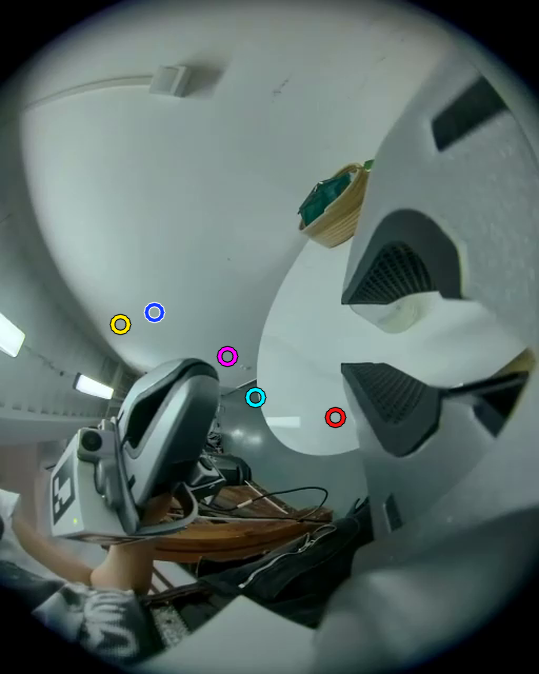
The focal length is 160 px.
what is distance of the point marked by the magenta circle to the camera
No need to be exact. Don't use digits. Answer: One hundred sixty-nine centimetres.
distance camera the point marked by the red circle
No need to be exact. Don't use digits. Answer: Twenty-five centimetres.
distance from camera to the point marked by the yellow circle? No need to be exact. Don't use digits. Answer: One hundred twenty-six centimetres.
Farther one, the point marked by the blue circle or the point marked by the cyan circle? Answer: The point marked by the cyan circle.
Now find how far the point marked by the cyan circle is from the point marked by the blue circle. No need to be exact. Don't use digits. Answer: Two hundred two centimetres.
